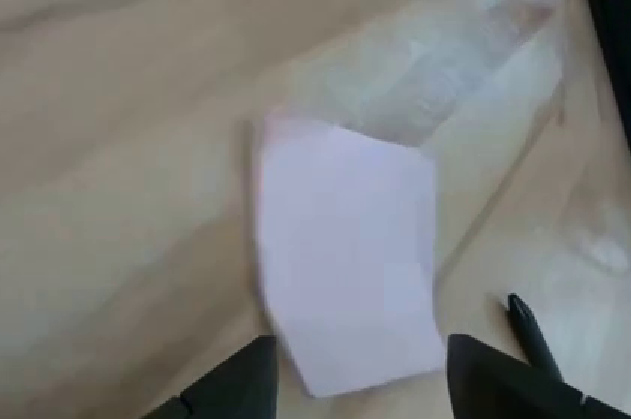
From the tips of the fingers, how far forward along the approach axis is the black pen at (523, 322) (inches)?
3.4 inches
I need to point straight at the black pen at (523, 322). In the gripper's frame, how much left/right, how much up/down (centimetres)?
7.7 centimetres right / 3.5 centimetres down
